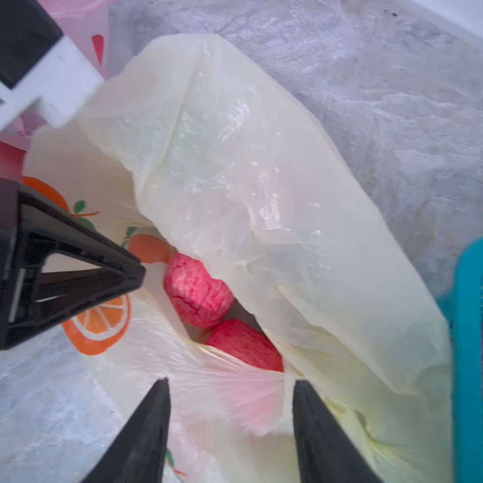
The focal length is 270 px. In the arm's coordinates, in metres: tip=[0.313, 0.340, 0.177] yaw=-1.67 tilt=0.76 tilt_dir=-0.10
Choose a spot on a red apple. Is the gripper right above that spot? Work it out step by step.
Red apple: at (245, 342)
Going straight down, the gripper lands at: (239, 362)
Offset right in the picture ≈ 0.005 m
Offset up in the picture ≈ 0.014 m
Picture right, in the arm's axes = (cos(yaw), sin(yaw)) = (cos(-1.67), sin(-1.67)) = (-0.099, -0.995)
Picture up, in the arm's axes = (-sin(yaw), cos(yaw)) = (0.995, -0.099)
Move = offset right * picture right + offset up * picture up = 0.005 * (-0.099, -0.995) + 0.014 * (0.995, -0.099) = (0.013, -0.006) m
Goal = tip + move = (0.313, 0.340) + (0.013, -0.006) = (0.326, 0.334) m
Distance to move = sqrt(0.013^2 + (-0.006)^2) = 0.014 m
Lined up (within 0.02 m)? 0.014 < 0.02, so yes
